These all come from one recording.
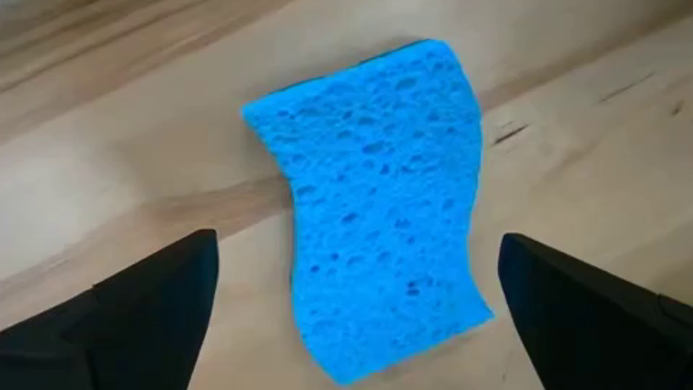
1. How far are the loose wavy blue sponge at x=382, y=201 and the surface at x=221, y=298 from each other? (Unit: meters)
0.066 m
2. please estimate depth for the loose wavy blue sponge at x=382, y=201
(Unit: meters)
0.144 m
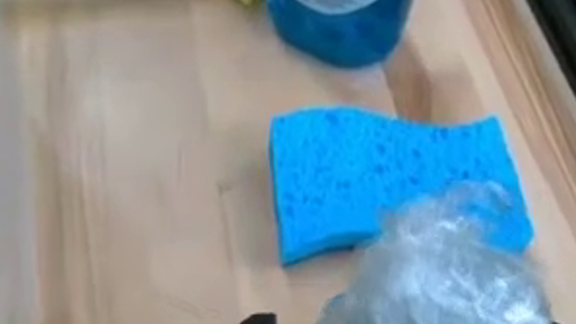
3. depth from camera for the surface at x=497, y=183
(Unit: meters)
0.261 m
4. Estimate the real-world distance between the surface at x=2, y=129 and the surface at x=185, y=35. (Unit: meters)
0.096 m
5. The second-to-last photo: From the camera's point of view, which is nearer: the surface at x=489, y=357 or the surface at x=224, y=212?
The surface at x=224, y=212
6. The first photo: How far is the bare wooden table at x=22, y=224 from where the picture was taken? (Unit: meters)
0.133 m
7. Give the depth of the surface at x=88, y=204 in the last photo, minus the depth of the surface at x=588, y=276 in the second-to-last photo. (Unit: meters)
0.185 m
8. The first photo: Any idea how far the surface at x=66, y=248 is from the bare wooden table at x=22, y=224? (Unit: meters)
0.014 m
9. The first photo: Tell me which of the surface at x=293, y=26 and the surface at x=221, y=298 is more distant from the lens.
The surface at x=221, y=298
